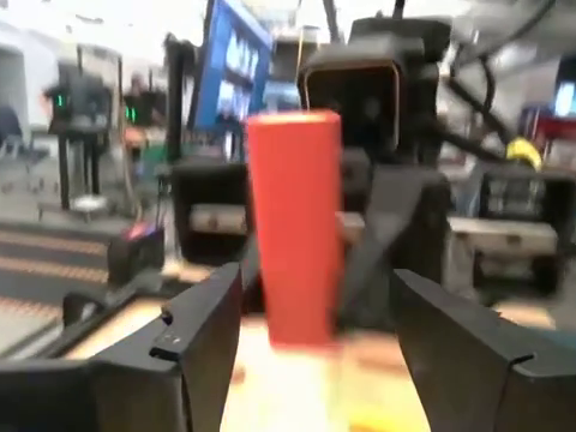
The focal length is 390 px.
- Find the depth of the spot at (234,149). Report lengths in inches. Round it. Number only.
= 59
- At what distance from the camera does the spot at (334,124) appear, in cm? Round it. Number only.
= 11
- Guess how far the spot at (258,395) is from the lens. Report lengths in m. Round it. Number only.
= 0.45
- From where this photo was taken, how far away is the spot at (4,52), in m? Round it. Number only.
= 4.41
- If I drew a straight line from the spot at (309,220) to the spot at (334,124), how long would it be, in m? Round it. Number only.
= 0.03
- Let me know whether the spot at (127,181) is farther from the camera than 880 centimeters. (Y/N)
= N
